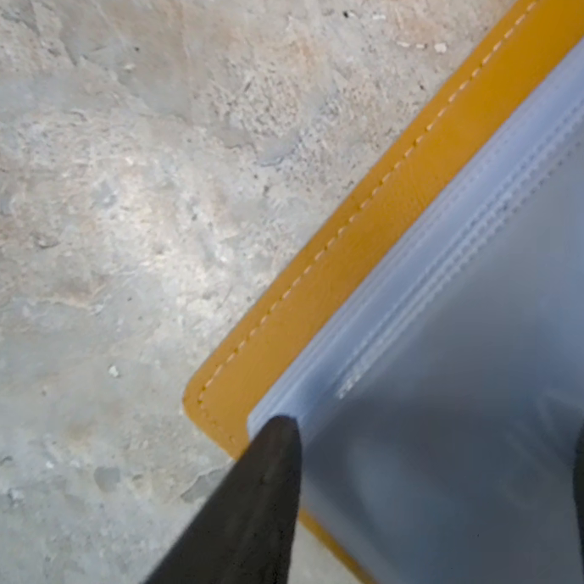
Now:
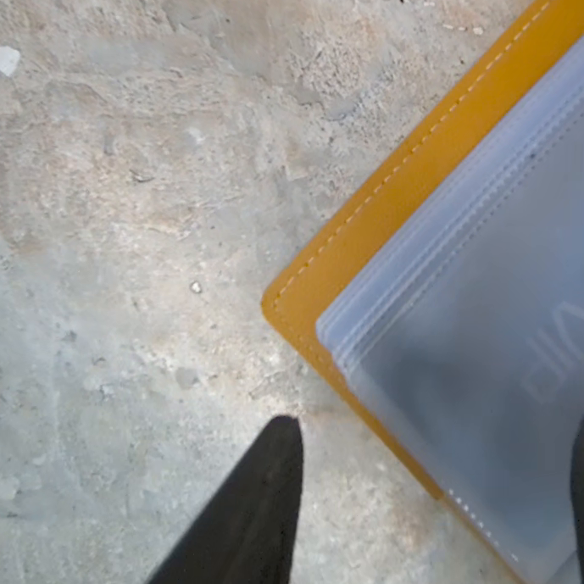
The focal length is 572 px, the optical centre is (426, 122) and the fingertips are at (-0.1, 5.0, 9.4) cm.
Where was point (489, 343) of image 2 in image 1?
[459, 435]
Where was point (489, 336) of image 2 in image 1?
[460, 427]
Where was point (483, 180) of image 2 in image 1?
[446, 238]
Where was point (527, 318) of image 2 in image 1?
[505, 406]
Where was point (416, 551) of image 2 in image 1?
out of view
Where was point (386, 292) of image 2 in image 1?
[332, 377]
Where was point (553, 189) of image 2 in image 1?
[533, 243]
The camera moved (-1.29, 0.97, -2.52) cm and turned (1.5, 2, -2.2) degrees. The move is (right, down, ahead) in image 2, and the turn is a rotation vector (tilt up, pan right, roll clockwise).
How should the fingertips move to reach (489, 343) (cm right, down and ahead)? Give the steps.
Same point in image 1: (459, 435)
Lens distortion: small
Without the rotation = (459, 435) rotated by (-1.5, -2, 2.2) degrees = (427, 455)
Parallax in y = 455 − 343 = 112 px
Pixels from centre = 455 − 122 = 333 px
Depth = (focal length × move down − pixels from centre × move ahead) / parallax = (572 × 0.97 − 333 × (-2.52)) / 112 = (554.84 − (-839.16)) / 112 = 1394 / 112 = 12.4 cm
Right of the camera ≈ 1.4 cm
Down from the camera ≈ 4.5 cm
Offset = (right, down, depth) − fingertips = (1.4, 4.5, 12.4) − (-0.1, 5.0, 9.4) = (1.5, -0.5, 3.0) cm
Between the fingers? no
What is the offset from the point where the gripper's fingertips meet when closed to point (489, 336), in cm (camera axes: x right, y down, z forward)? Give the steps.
Same point in image 1: (460, 427)
Lens distortion: small
Without the rotation = (460, 427) rotated by (-1.5, -2, 2.2) degrees = (428, 447)
Parallax in y = 447 − 336 = 111 px
Pixels from centre = 447 − 122 = 325 px
Depth = (focal length × move down − pixels from centre × move ahead) / parallax = (572 × 0.97 − 325 × (-2.52)) / 111 = (554.84 − (-819)) / 111 = 1373.84 / 111 = 12.4 cm
Right of the camera ≈ 1.4 cm
Down from the camera ≈ 4.3 cm
Offset = (right, down, depth) − fingertips = (1.4, 4.3, 12.4) − (-0.1, 5.0, 9.4) = (1.5, -0.7, 3.0) cm
Between the fingers? no
